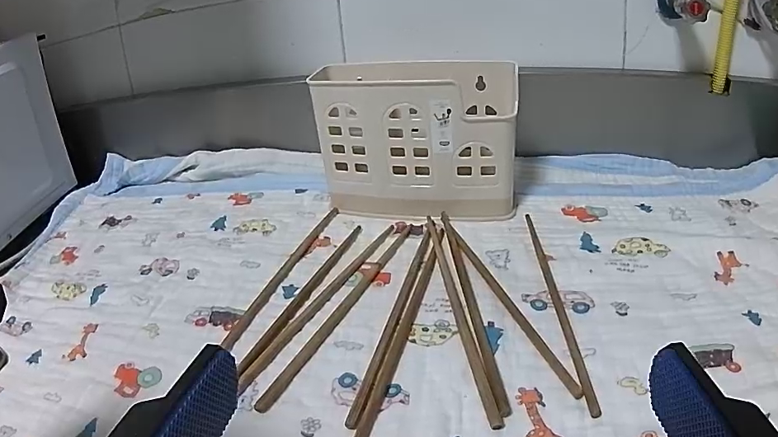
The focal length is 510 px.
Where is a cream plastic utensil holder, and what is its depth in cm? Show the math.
Pixel: (415, 138)
Edge pixels: (319, 140), (514, 140)
Apparent span = 514 − 319 = 195 px
Physical span ≈ 18.9 cm
Depth = focal length × physical span / apparent span = 510 × 18.9 / 195 = 49.4 cm
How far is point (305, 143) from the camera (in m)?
0.611
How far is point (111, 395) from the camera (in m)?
0.304
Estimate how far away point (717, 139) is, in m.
0.564
